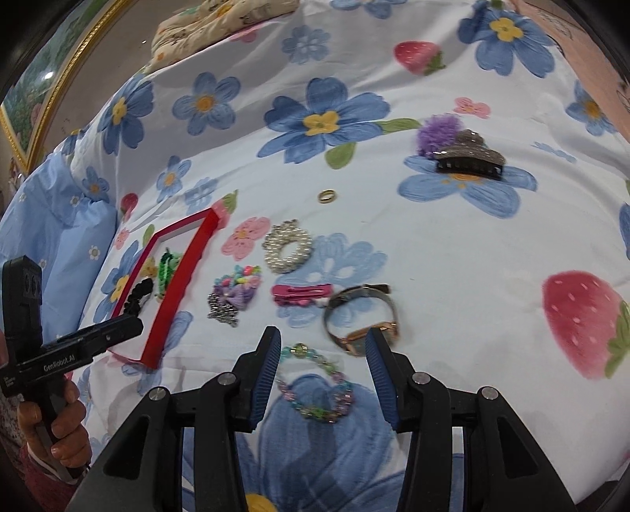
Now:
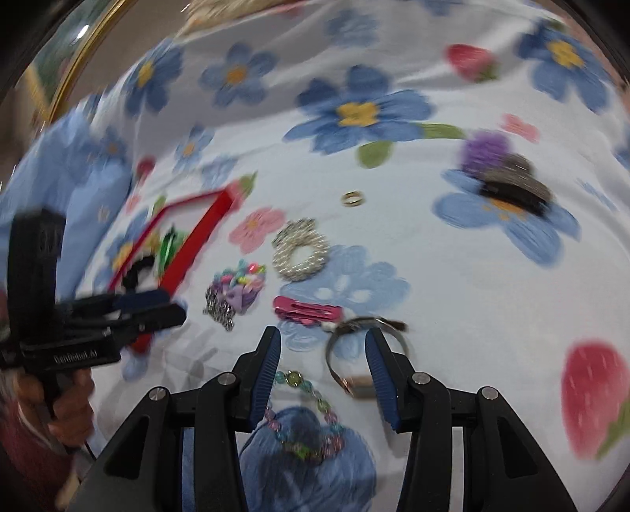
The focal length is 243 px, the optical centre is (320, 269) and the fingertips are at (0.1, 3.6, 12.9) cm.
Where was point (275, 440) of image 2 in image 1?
[291, 408]
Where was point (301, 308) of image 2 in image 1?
[296, 291]
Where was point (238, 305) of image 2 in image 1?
[240, 303]
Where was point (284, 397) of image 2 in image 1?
[293, 369]
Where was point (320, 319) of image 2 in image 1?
[314, 297]
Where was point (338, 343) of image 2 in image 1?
[333, 314]
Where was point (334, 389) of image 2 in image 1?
[336, 351]
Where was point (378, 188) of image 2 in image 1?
[348, 184]
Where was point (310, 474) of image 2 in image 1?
[328, 433]
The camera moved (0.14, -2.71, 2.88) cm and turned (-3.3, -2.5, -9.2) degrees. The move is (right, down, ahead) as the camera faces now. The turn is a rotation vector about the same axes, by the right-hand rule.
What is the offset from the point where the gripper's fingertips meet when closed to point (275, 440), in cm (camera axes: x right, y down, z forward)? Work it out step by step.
Match in image 1: (291, 408)
Lens distortion: too large to triangulate
Depth ≈ 13.3 cm
Right of the camera ≈ -3.0 cm
Down from the camera ≈ 11.5 cm
Offset = (right, down, depth) - fingertips = (-3.0, 11.5, 13.3) - (0.1, 3.6, 12.9) = (-3.1, 7.9, 0.4) cm
Is that point where the fingertips would close? no
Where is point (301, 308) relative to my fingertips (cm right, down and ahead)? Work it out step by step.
Match in image 1: (296, 291)
Lens distortion: small
With the camera's turn undone = (296, 291) rotated by (3.3, 2.5, 9.2) degrees = (305, 274)
Disparity in y = 274 - 308 = -34 px
Pixels from centre = 274 - 269 = 5 px
Depth = (focal length * move down - pixels from centre * move ahead) / disparity = (243 * (-2.71) - 5 * 2.88) / (-34) = (-658.53 - 14.4) / (-34) = -672.93 / (-34) = 19.8 cm
Right of the camera = (x - centre x) * depth / focal length = (301 - 320) * 19.8 / 243 = -1.5 cm
Down from the camera = (y - centre y) * depth / focal length = (308 - 269) * 19.8 / 243 = 3.2 cm
Offset = (right, down, depth) - fingertips = (-1.5, 3.2, 19.8) - (0.1, 3.6, 12.9) = (-1.6, -0.4, 6.9) cm
Is that point where the fingertips would close? no
